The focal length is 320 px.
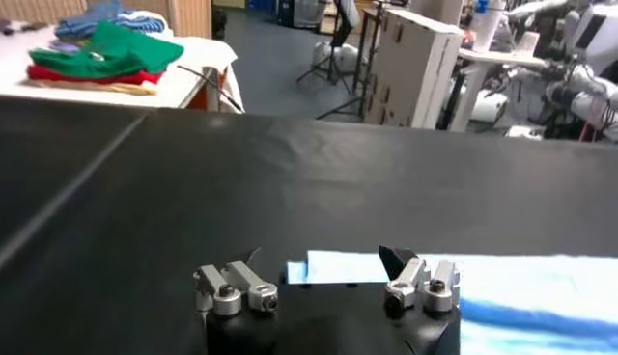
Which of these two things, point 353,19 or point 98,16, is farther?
point 353,19

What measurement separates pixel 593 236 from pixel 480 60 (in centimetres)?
110.3

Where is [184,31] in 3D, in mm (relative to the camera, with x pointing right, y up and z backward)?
(-802, 941, -2019)

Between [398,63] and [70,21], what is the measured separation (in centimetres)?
127.7

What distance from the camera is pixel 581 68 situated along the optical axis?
1465 millimetres

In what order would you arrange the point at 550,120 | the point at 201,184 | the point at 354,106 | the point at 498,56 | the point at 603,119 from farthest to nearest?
the point at 354,106 → the point at 550,120 → the point at 603,119 → the point at 498,56 → the point at 201,184

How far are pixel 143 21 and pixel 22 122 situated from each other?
0.564 meters

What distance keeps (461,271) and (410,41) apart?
4.233 ft

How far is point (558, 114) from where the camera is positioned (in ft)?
6.716

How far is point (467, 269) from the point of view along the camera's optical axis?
325 mm

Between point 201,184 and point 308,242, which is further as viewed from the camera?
point 201,184

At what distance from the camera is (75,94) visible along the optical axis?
0.586 meters

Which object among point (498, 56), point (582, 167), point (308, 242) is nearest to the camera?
point (308, 242)

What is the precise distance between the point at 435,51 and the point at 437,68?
70mm

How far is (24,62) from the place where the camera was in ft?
2.263

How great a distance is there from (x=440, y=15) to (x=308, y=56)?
212.2 cm

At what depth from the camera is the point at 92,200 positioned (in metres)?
0.363

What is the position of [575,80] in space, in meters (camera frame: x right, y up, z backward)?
(1.243, 0.457, -1.470)

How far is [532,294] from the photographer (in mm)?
306

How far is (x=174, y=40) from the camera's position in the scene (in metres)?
0.937

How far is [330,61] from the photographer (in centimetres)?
339.5

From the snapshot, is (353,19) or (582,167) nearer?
(582,167)

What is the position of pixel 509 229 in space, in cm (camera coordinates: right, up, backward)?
(24.9, -6.4, -39.3)
